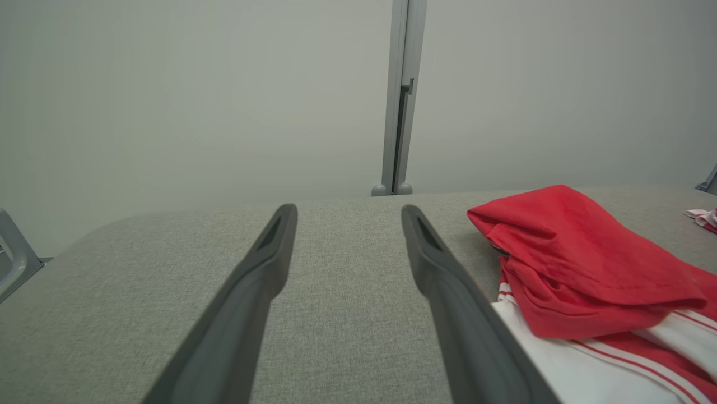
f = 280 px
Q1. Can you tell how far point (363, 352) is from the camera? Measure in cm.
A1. roughly 20.5 centimeters

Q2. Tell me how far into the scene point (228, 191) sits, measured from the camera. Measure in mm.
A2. roughly 680 millimeters

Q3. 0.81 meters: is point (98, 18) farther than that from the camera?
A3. no

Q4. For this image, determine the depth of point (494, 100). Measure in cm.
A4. roughly 63.8 centimeters

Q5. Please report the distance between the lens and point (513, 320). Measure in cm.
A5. roughly 21.4 centimeters

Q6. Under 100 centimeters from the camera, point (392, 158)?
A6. yes

